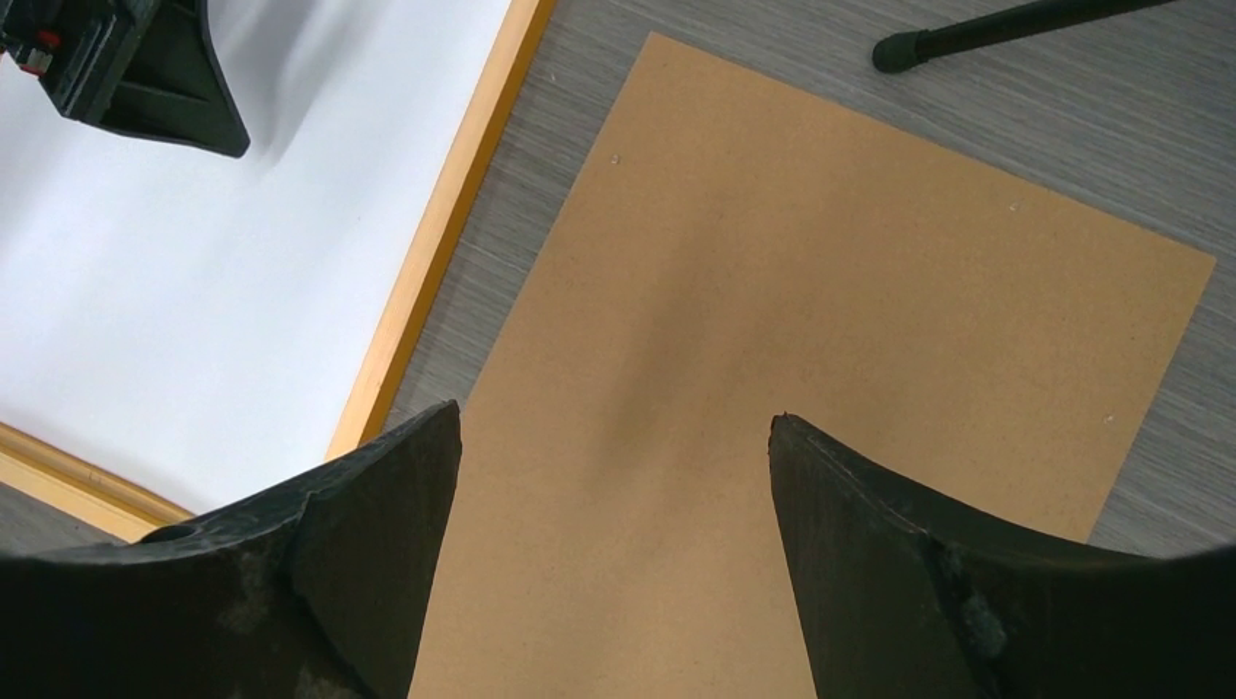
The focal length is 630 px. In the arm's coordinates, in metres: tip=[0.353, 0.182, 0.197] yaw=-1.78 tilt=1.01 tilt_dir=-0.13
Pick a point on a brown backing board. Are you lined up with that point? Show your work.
Brown backing board: at (796, 265)
Where the gripper would land if it went straight down: (656, 428)
Offset right in the image ~ 0.073 m
Offset up in the image ~ 0.084 m
Image right, in the arm's axes = (cos(yaw), sin(yaw)) = (cos(-1.78), sin(-1.78)) = (-0.208, -0.978)
Image up, in the arm's axes = (-sin(yaw), cos(yaw)) = (0.978, -0.208)
Move = offset right * image right + offset up * image up = 0.073 * (-0.208, -0.978) + 0.084 * (0.978, -0.208) = (0.067, -0.089) m
Goal = tip + move = (0.353, 0.182) + (0.067, -0.089) = (0.420, 0.093) m
Length of the move = sqrt(0.067**2 + (-0.089)**2) = 0.111 m
Lined up (within 0.02 m)? 0.111 >= 0.02, so no
